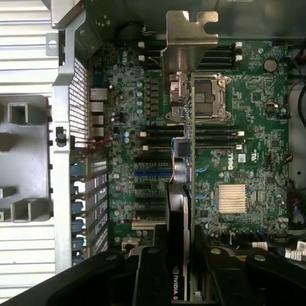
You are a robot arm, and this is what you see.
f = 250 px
[request] how far is it pixel 89,180 to the gpu @ 184,184
In mm, please.
[reply] 168
[request] Along the viewing direction, how far away is the gpu @ 184,184? In mm, please.
[reply] 156
[request] Pixel 70,161 — depth? In mm, please.
[reply] 248
[request] Checking: how far is pixel 89,180 from my camera right now? In mm, please.
[reply] 295
[request] Please give distance of pixel 286,151 from pixel 210,275. In mm, please.
[reply] 352
[request] How far away does pixel 286,151 sit from the point where this was shot? In mm, please.
[reply] 390
[request] Distance of pixel 210,275 from the lens? In mm, please.
[reply] 96
